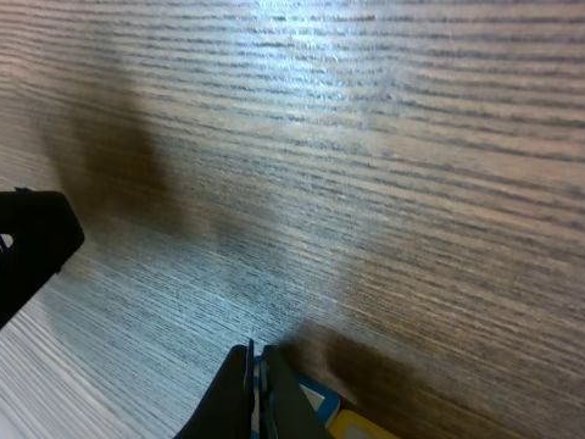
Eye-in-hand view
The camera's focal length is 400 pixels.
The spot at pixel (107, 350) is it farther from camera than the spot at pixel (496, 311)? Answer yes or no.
yes
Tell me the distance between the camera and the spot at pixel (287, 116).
The spot at pixel (287, 116) is at a depth of 10.3 cm.
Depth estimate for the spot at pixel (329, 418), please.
From where the picture was taken, the spot at pixel (329, 418) is about 11.1 cm away.
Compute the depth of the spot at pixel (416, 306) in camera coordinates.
The estimated depth of the spot at pixel (416, 306) from the camera is 9.8 cm.
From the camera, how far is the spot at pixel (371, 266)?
The estimated depth of the spot at pixel (371, 266) from the camera is 10.2 cm.
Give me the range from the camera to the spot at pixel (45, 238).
The camera sees the spot at pixel (45, 238) at a depth of 9.3 cm.
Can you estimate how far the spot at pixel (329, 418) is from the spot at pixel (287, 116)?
From the spot at pixel (287, 116) to the spot at pixel (329, 418) it is 8.3 cm.
